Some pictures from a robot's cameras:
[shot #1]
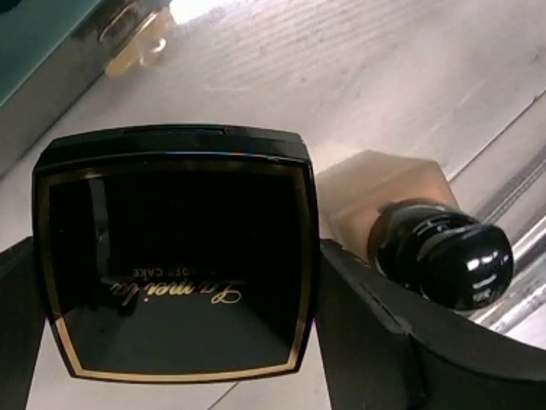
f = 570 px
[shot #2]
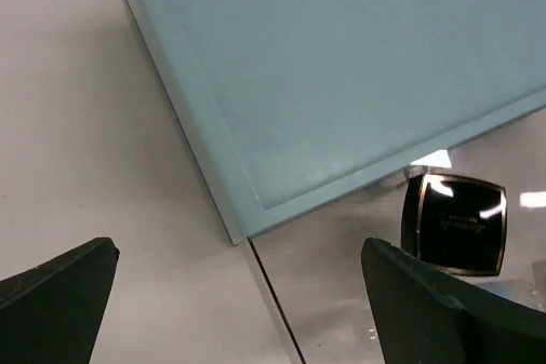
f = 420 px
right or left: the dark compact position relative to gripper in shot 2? Right.
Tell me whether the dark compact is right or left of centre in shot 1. Left.
